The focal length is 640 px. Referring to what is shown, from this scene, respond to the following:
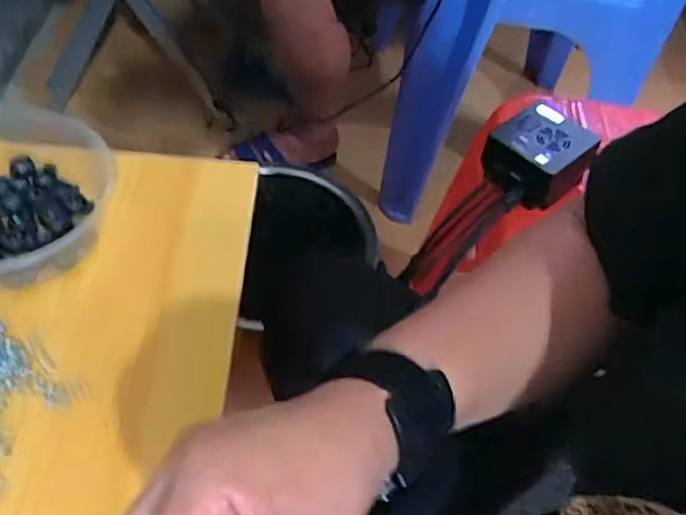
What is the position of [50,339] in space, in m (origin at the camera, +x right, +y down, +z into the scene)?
(-0.185, 0.052, 0.406)

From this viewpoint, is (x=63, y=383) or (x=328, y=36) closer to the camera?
(x=63, y=383)

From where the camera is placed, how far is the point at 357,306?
88.5 centimetres

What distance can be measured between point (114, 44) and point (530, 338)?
1019 millimetres

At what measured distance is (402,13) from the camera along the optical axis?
1.088 metres

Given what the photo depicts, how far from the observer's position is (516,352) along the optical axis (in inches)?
12.00

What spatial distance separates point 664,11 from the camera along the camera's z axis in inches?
37.54

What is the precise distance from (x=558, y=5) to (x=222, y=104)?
1.821ft

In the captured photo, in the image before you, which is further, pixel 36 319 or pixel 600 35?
pixel 600 35

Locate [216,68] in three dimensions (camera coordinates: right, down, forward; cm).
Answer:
(-21.1, -31.5, 106.5)

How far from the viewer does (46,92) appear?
111.2cm

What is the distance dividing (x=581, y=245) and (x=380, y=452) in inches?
6.05

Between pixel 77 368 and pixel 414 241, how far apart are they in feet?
2.432

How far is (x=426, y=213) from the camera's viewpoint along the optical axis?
3.613 feet

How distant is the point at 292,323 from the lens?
0.864 metres

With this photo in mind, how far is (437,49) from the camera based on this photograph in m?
0.890

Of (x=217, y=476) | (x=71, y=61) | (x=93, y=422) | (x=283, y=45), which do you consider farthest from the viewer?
(x=71, y=61)

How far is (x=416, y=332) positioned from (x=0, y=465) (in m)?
0.246

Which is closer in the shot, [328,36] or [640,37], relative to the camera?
[328,36]

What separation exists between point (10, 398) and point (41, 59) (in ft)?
3.071

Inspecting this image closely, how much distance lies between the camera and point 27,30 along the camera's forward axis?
111.6cm

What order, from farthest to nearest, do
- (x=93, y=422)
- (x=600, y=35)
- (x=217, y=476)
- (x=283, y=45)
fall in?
(x=600, y=35) → (x=283, y=45) → (x=93, y=422) → (x=217, y=476)

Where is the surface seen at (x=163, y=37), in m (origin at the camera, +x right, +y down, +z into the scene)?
(-0.284, -0.348, 1.015)
